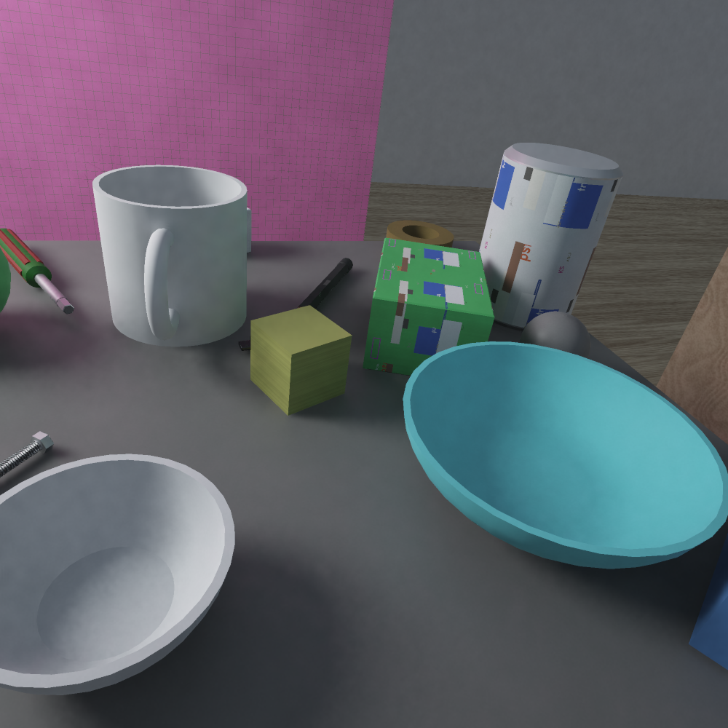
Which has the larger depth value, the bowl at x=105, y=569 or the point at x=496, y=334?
point at x=496, y=334

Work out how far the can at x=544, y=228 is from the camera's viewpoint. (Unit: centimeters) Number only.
33.1

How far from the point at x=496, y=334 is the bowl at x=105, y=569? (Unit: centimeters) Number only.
26.9

